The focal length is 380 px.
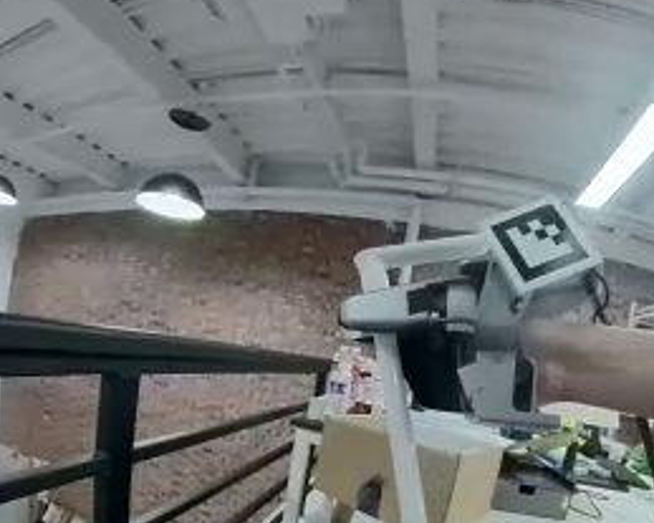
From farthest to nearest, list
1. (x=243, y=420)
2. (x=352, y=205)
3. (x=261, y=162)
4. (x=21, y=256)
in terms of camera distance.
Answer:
1. (x=21, y=256)
2. (x=261, y=162)
3. (x=352, y=205)
4. (x=243, y=420)

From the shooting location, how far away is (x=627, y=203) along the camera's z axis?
309.4 centimetres

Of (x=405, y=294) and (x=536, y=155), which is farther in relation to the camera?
(x=536, y=155)

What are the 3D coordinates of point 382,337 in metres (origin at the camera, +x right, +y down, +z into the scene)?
(0.046, 0.061, 0.314)

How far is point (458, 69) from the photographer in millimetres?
2624

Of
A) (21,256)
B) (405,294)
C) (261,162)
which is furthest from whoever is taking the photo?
(21,256)

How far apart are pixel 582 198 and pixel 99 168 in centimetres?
505.9

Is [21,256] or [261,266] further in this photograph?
[21,256]

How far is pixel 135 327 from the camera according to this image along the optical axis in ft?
13.920

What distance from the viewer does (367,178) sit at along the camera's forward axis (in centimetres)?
362.6

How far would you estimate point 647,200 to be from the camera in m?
2.739

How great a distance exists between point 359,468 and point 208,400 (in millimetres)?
3637

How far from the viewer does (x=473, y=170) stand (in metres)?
3.819

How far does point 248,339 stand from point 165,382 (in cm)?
112.2

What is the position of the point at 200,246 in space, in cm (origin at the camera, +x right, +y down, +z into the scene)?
(-140.3, -20.8, 431.4)

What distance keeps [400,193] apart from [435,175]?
599mm

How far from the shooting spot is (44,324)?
1.459 ft

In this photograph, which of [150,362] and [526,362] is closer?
[526,362]

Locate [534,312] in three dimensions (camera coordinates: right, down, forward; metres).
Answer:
(0.144, 0.028, 0.251)

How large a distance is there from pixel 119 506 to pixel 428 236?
3.534m

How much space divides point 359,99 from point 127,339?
2.967 m

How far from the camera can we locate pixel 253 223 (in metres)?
4.232

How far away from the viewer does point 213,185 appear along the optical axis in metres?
4.583
